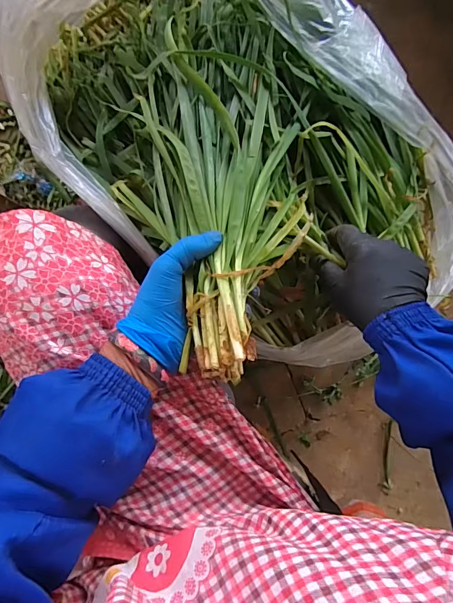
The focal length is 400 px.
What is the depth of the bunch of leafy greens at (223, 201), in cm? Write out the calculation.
Edges: (184, 54), (184, 370)
Physical span ~ 30.0 cm
Apparent span = 370 - 54 = 316 px
Distance from the camera = focal length * physical span / apparent span = 400 * 30.0 / 316 = 38.0 cm
